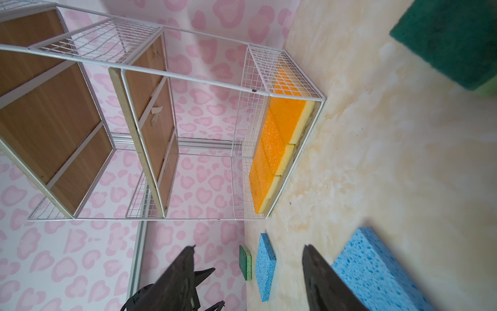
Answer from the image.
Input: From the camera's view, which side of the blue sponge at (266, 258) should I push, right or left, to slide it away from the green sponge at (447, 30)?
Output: right
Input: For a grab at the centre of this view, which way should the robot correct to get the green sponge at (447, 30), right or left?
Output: right
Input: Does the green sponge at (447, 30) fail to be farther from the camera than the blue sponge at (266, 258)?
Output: yes
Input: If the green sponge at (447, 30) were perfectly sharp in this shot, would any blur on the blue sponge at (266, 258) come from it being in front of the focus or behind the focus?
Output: behind the focus
